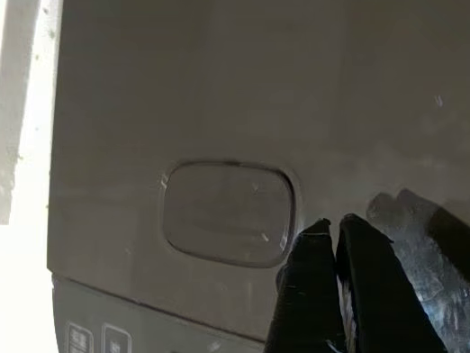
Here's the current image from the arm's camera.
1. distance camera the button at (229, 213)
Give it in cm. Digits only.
19.0
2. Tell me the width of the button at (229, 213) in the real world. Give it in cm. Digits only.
3.4
